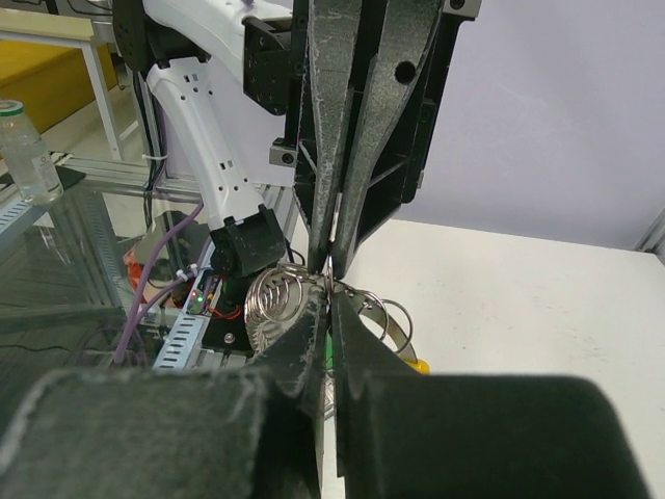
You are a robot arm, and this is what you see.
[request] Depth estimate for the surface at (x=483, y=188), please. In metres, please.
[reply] 0.793
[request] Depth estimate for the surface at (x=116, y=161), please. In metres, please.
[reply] 0.842
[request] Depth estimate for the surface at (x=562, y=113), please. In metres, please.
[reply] 0.687
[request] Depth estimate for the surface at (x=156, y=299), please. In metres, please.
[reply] 0.553
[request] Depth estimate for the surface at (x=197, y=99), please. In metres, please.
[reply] 0.455
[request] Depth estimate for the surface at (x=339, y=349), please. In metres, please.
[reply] 0.092
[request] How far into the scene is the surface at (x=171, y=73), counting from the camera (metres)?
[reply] 0.437
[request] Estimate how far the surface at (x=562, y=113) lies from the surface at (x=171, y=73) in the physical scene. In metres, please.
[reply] 0.623
